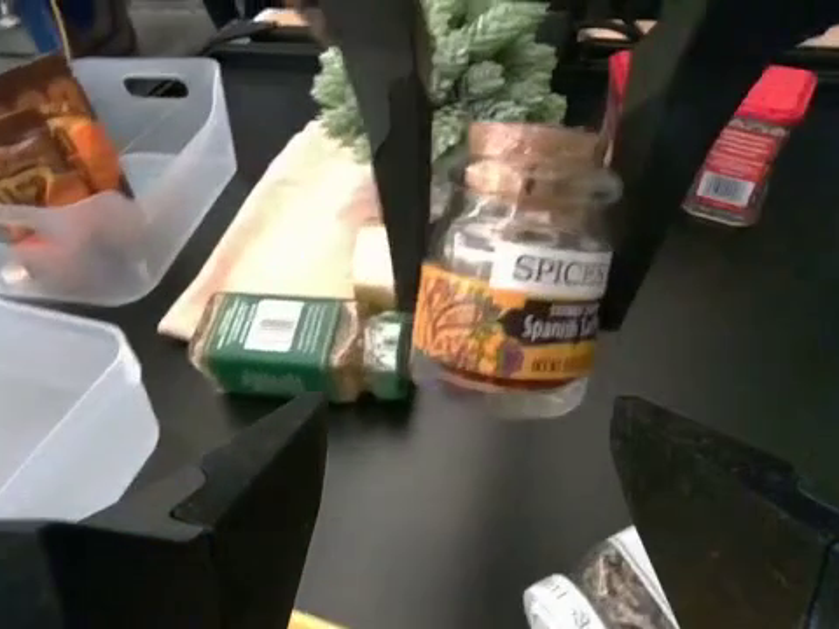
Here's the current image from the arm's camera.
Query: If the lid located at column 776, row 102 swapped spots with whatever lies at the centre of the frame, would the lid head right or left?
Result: Left.
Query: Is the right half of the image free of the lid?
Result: No.
